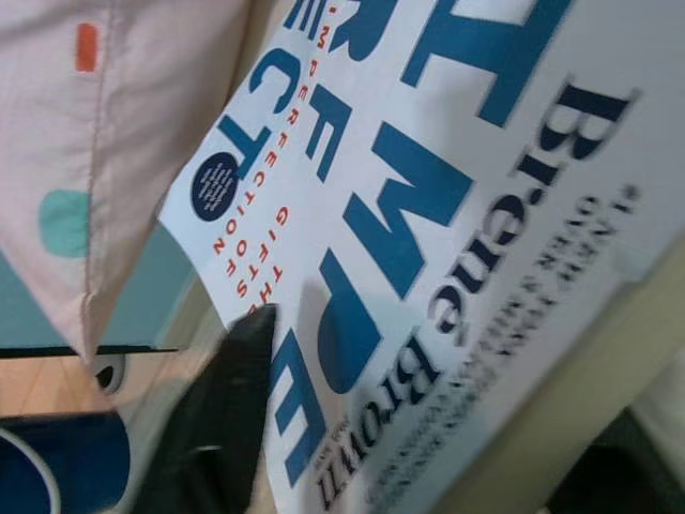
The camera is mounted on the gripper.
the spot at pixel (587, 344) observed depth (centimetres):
7
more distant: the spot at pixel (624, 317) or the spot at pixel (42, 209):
spot at pixel (42, 209)
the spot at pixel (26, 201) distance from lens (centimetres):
20
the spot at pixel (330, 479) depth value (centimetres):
10
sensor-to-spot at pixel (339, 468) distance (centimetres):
9
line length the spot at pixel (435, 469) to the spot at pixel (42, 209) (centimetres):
21
